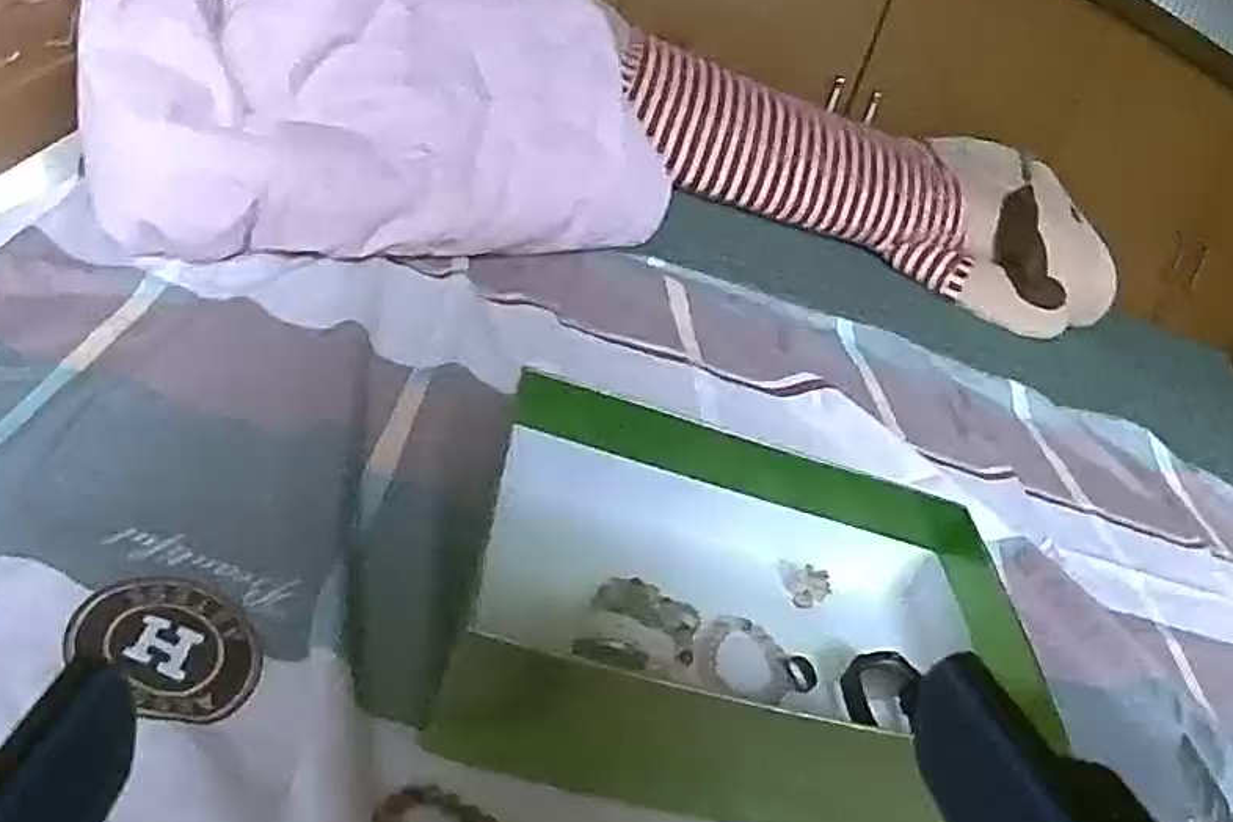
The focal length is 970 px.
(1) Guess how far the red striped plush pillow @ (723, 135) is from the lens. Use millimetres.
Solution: About 1170 mm.
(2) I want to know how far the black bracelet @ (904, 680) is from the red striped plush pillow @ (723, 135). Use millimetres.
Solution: About 860 mm.
